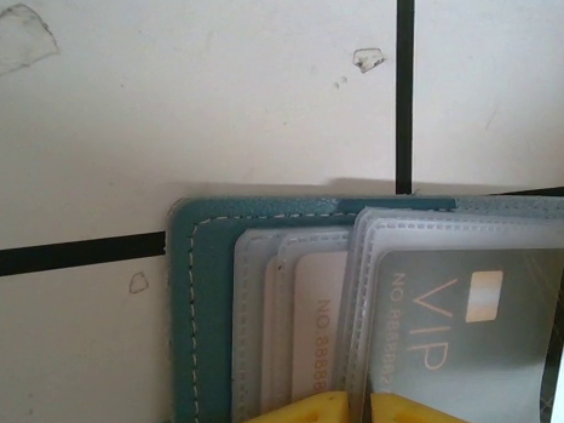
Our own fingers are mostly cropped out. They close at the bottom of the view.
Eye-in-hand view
Which one, up or down in the camera frame, makes the tool point straight at the card holder located at 208,312? Use a full sentence.
=> Go up to aim at the card holder located at 208,312.
Is the card holder located at 208,312 leftward or rightward of the gripper? Tell me briefly.
=> The answer is left.
